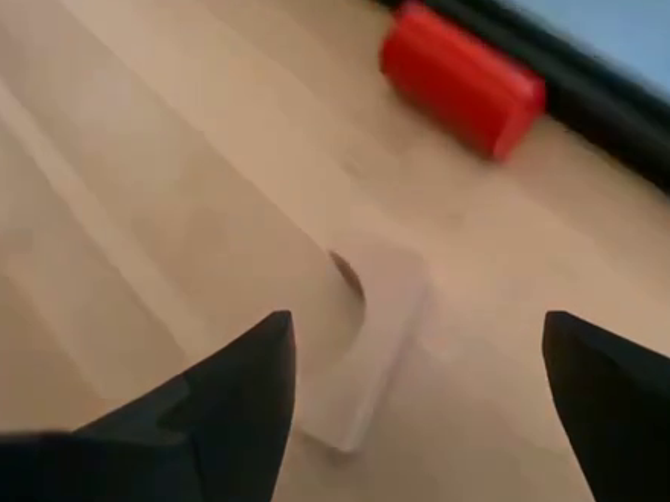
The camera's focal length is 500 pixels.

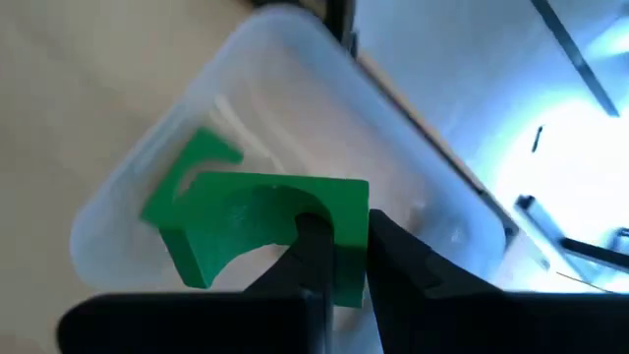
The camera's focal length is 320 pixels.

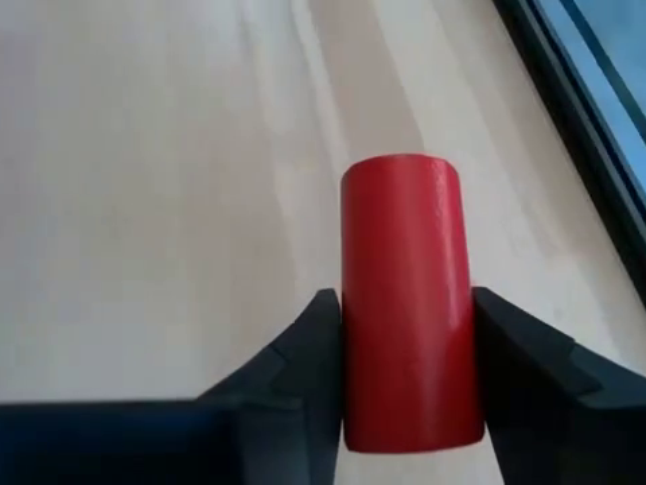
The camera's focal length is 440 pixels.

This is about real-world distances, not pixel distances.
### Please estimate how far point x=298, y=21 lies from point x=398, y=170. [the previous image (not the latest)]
13.2 cm or so.

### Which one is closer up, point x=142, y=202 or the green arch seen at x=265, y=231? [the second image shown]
The green arch seen at x=265, y=231 is closest.

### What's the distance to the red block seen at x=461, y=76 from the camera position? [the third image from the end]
The depth is 17.5 cm.

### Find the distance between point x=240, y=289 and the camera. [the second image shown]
It's about 23.1 cm away.

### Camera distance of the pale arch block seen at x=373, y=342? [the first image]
Its depth is about 17.0 cm.

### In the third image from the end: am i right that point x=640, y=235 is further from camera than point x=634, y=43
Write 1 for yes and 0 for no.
0

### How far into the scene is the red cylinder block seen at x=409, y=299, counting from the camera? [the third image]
8.5 cm, roughly.

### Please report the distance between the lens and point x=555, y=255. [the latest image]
I'd estimate 24.7 cm.

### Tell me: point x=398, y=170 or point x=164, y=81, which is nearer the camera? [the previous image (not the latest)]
Point x=164, y=81 is the nearer one.

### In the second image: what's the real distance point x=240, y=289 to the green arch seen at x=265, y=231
roughly 13.3 cm

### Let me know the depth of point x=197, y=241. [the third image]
Roughly 22.4 cm from the viewpoint.

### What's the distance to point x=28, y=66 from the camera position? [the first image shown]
Maybe 25.2 cm.

